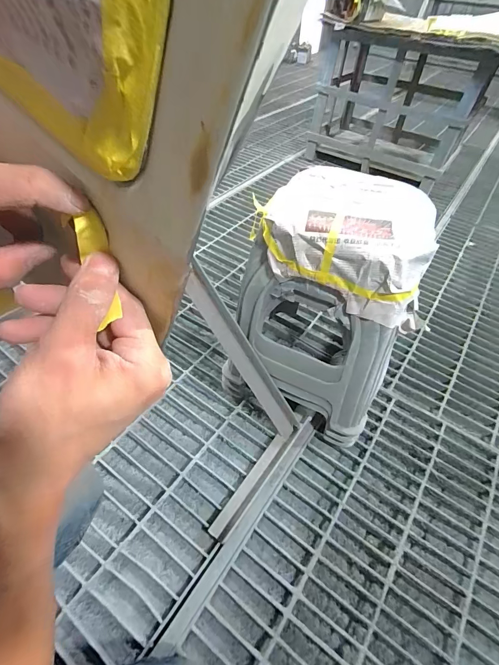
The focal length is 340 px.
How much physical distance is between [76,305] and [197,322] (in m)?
0.996

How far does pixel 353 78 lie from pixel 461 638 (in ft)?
8.091

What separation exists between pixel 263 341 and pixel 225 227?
935 millimetres

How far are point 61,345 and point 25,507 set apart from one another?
78 mm

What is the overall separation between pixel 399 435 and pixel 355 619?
1.350 ft

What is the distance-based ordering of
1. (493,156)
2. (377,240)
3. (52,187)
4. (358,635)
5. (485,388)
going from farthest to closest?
(493,156), (485,388), (358,635), (377,240), (52,187)

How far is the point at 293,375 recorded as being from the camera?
760mm

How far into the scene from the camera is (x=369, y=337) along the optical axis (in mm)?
618

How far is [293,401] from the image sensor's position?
0.817m

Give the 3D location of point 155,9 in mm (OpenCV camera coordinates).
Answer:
(-23, -81, 84)

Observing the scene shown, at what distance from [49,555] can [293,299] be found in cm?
53.8

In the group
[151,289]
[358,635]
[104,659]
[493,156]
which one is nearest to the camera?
[151,289]

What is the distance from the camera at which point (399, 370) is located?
39.74 inches

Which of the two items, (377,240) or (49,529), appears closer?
(49,529)

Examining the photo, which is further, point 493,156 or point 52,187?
point 493,156

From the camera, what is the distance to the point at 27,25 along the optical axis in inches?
4.16

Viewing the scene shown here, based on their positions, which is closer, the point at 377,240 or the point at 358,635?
the point at 377,240

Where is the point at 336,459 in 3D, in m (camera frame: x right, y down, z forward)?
(0.217, 0.319, 0.847)

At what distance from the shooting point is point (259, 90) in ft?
0.456

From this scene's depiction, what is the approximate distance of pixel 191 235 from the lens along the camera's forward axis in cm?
12.9

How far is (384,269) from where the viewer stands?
0.522 metres

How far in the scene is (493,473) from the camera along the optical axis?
0.822m

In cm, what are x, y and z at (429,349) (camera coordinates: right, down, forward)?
(57.3, 5.5, 107.7)
